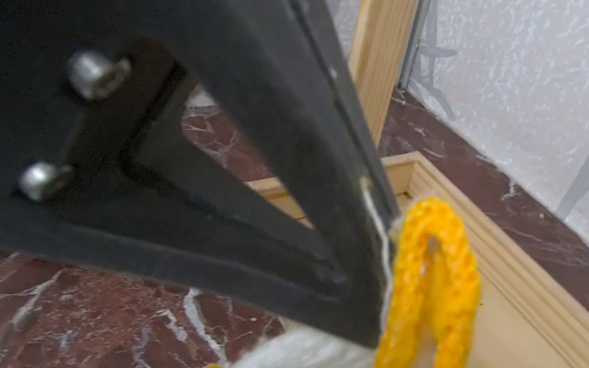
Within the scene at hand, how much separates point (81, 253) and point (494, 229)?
0.44m

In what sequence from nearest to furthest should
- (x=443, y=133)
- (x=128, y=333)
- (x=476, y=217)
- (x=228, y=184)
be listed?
1. (x=228, y=184)
2. (x=128, y=333)
3. (x=476, y=217)
4. (x=443, y=133)

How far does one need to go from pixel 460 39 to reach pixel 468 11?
41 millimetres

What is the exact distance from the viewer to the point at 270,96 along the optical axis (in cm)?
6.5

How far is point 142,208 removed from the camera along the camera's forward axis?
9.1 centimetres

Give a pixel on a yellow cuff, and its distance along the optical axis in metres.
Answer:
(422, 344), 0.069 metres

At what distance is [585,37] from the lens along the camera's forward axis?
54.0 cm

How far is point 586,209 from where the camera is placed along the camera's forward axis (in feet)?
1.85

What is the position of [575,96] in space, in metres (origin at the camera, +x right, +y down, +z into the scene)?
(0.377, -0.112, 0.560)

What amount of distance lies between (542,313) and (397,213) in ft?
1.30

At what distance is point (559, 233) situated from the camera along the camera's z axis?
53.5cm

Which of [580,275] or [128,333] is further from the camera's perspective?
[580,275]

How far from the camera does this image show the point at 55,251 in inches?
3.28

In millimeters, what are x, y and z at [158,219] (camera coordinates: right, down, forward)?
(-24, 7, 90)

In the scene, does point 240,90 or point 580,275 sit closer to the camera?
point 240,90

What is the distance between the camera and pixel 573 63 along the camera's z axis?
1.828 feet

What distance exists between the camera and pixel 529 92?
62.5 centimetres

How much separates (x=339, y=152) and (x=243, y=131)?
0.57 inches
